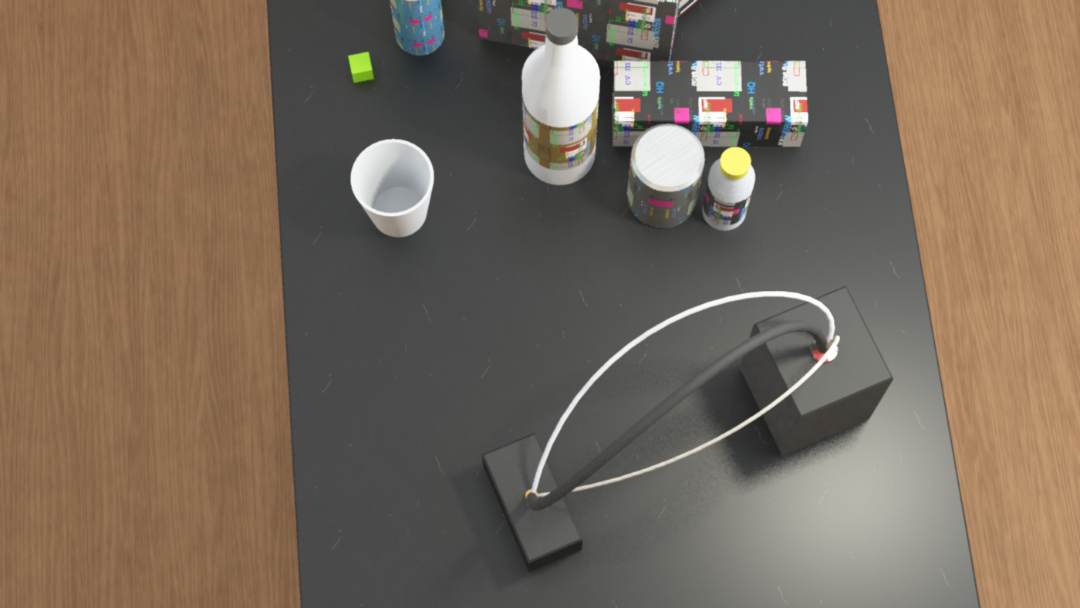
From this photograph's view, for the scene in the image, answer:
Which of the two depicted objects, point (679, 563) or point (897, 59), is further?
point (897, 59)

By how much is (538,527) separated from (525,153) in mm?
408

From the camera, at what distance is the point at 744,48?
2.09 metres

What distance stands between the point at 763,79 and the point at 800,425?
15.32 inches

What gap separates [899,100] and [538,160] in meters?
0.95

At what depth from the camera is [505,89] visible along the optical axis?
207.1cm

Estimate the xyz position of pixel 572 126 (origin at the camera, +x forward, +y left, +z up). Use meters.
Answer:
(1.896, -0.032, 0.175)

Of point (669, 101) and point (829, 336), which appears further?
point (669, 101)

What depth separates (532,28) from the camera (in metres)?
2.04

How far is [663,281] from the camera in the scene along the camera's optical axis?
6.562 feet

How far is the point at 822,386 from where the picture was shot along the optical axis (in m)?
1.81

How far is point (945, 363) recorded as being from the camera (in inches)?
104.25

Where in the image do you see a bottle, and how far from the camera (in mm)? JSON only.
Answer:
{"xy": [728, 190], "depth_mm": 1923}

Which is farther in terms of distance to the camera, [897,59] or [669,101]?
[897,59]

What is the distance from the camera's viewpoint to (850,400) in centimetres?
182.1

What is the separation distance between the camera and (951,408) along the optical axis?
262.7 centimetres

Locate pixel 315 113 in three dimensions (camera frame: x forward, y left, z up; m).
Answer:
(2.063, 0.242, 0.205)

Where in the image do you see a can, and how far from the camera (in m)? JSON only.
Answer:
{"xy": [665, 175], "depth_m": 1.920}

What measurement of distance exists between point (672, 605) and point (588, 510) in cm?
12.6
